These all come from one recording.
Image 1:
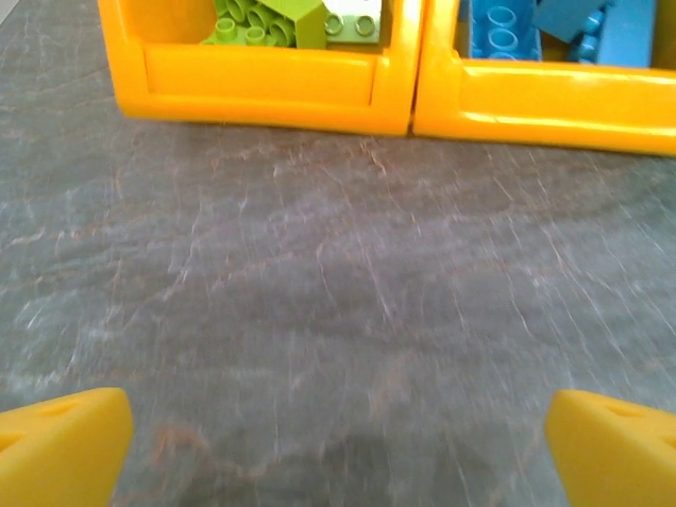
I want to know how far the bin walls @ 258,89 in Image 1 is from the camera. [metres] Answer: ~0.163m
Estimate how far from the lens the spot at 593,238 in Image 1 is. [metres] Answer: ~0.173m
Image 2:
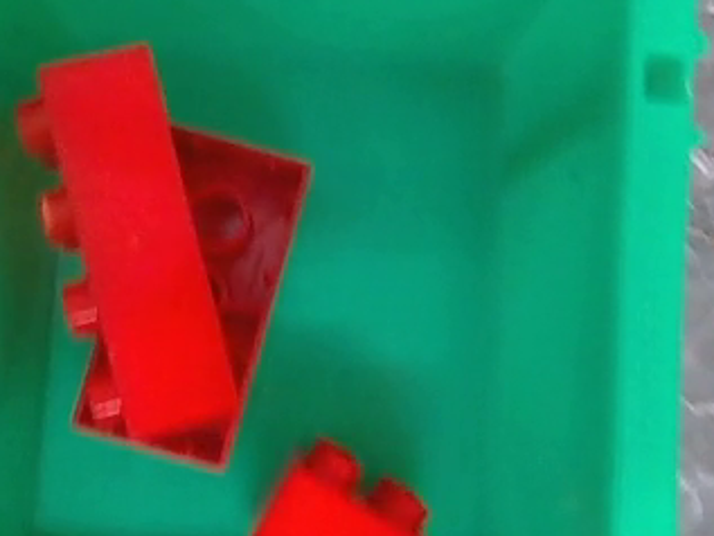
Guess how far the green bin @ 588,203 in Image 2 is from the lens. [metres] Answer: ~0.142m
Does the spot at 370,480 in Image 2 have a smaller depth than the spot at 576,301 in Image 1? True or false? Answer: false
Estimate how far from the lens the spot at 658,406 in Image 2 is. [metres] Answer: ~0.128m
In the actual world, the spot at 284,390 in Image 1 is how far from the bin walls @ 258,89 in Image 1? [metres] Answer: ~0.114m
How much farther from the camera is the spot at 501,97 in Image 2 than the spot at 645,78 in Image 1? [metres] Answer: 0.048m
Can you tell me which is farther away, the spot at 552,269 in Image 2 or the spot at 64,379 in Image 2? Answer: the spot at 64,379 in Image 2
